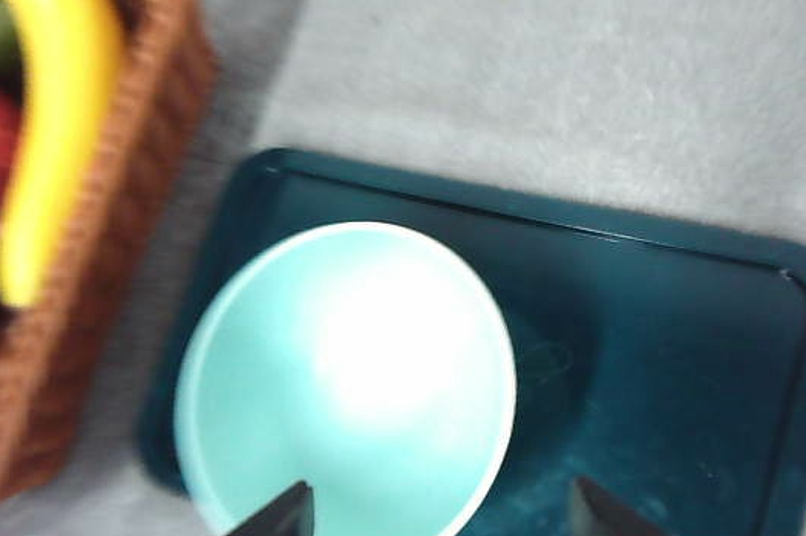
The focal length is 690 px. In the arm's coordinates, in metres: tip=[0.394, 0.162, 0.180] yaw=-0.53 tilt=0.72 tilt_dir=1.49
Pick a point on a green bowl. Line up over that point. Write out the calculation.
Green bowl: at (345, 400)
Spot straight below the gripper: (579, 516)
Gap right in the picture ~ -0.095 m
Gap up in the picture ~ 0.047 m
Picture right, in the arm's axes = (cos(yaw), sin(yaw)) = (cos(-0.53), sin(-0.53)) = (0.863, -0.506)
Picture up, in the arm's axes = (-sin(yaw), cos(yaw)) = (0.506, 0.863)
Move = gap right * picture right + gap up * picture up = -0.095 * (0.863, -0.506) + 0.047 * (0.506, 0.863) = (-0.058, 0.089) m
Target = tip + move = (0.394, 0.162) + (-0.058, 0.089) = (0.336, 0.251) m
Length of the move = sqrt((-0.058)**2 + 0.089**2) = 0.106 m
Already lined up (within 0.02 m)? 0.106 >= 0.02, so no
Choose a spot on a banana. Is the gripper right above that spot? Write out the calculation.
Banana: at (52, 126)
Spot straight below the gripper: (579, 516)
Gap right in the picture ~ -0.205 m
Gap up in the picture ~ 0.160 m
Picture right, in the arm's axes = (cos(yaw), sin(yaw)) = (cos(-0.53), sin(-0.53)) = (0.863, -0.506)
Picture up, in the arm's axes = (-sin(yaw), cos(yaw)) = (0.506, 0.863)
Move = gap right * picture right + gap up * picture up = -0.205 * (0.863, -0.506) + 0.160 * (0.506, 0.863) = (-0.096, 0.242) m
Target = tip + move = (0.394, 0.162) + (-0.096, 0.242) = (0.298, 0.404) m
Length of the move = sqrt((-0.096)**2 + 0.242**2) = 0.260 m
Lined up (within 0.02 m)? 0.260 >= 0.02, so no
